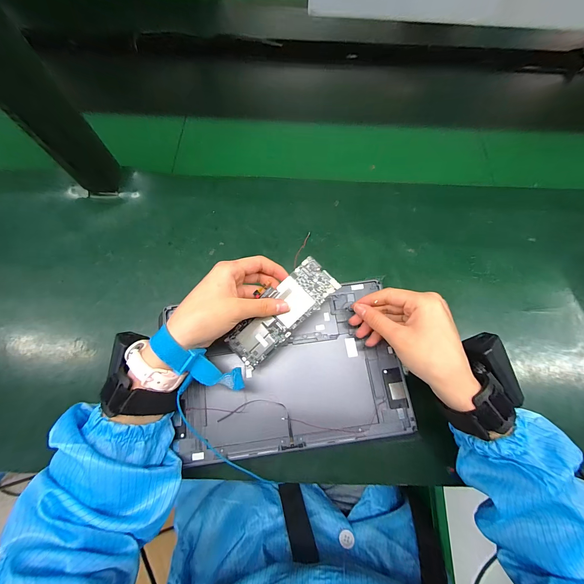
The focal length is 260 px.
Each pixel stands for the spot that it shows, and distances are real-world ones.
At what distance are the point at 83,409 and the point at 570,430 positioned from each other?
0.52 m

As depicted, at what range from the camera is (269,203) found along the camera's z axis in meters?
0.38

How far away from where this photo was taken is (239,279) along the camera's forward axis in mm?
254

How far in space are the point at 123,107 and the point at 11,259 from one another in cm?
45.9

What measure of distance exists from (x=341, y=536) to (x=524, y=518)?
224mm

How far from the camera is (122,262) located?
14.05 inches

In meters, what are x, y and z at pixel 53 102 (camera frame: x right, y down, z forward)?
(-0.259, -0.206, 0.284)

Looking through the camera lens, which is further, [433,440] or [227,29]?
[227,29]

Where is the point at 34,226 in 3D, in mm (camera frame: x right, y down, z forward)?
(-375, -95, 379)

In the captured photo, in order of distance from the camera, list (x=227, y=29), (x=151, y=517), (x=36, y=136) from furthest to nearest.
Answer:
1. (x=227, y=29)
2. (x=36, y=136)
3. (x=151, y=517)

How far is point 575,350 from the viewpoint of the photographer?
1.059 ft

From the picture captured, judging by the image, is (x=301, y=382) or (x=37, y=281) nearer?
(x=301, y=382)

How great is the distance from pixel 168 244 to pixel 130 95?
1.680 feet

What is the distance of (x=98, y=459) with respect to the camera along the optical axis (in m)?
0.20

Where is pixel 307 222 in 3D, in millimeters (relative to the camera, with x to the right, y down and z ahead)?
(22, -100, 374)

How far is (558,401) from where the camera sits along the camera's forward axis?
0.30m

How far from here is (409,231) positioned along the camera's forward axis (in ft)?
1.22

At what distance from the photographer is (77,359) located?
0.31 m

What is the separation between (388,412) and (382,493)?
0.783 feet

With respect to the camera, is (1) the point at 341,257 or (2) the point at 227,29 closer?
(1) the point at 341,257

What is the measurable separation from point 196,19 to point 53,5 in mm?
321

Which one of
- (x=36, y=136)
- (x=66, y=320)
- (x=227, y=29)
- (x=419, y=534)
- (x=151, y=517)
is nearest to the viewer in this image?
(x=151, y=517)

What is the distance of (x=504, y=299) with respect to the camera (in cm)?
33.8
